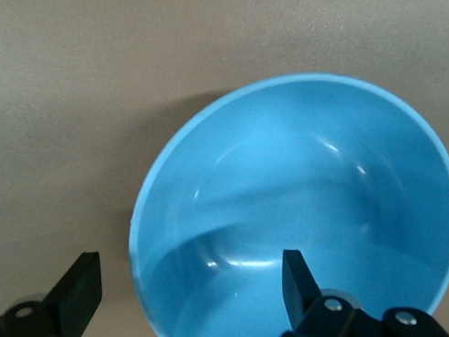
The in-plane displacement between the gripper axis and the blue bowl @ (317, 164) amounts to 6.1 centimetres to the right and 4.2 centimetres up.
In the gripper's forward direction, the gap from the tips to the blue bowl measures 1.8 centimetres.
